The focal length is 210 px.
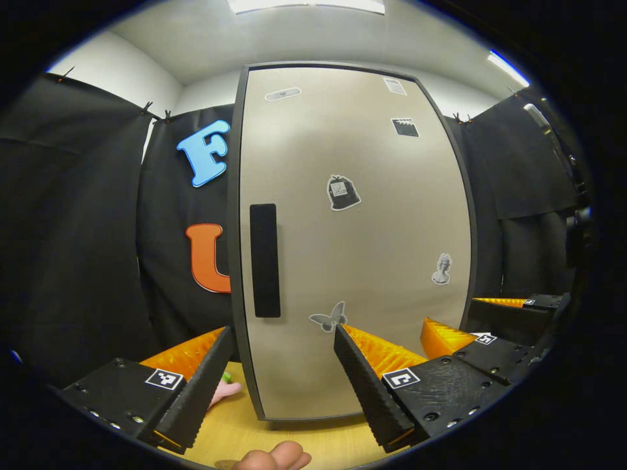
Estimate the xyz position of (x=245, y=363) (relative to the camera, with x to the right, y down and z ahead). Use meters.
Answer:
(-0.099, 0.228, 0.254)

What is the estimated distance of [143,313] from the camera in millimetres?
605

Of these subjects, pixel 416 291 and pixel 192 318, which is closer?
pixel 416 291

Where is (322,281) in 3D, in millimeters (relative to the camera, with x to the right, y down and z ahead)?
(12, 69, 269)

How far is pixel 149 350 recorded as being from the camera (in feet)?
1.840

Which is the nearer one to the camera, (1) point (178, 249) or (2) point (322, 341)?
(2) point (322, 341)

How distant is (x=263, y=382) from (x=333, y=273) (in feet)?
0.785

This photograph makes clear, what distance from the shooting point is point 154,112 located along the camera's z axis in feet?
2.377

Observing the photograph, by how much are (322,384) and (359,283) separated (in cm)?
20.7

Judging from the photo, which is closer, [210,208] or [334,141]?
[334,141]

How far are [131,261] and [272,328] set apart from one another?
770 mm

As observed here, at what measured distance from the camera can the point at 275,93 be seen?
28.7cm

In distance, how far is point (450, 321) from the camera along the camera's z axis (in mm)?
275

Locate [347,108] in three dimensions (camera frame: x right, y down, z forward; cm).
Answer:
(6.5, -24.2, 29.3)

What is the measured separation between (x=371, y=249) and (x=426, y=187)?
0.147m

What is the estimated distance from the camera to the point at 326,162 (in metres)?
0.283

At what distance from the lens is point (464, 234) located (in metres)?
0.288

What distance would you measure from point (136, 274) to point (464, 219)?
1067 millimetres

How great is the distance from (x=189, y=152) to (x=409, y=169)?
3.142 ft

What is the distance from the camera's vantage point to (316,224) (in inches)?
10.82

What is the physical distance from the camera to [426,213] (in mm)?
286
